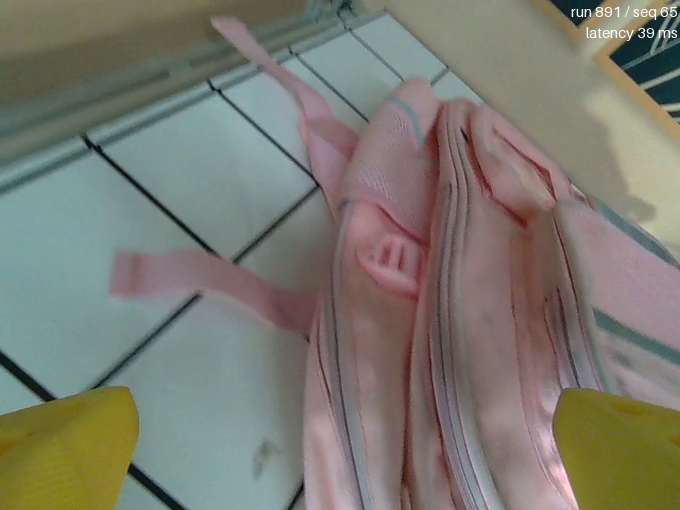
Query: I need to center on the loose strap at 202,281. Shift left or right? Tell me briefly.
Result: Left, no doubt.
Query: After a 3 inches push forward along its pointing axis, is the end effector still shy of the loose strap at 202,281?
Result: Yes.
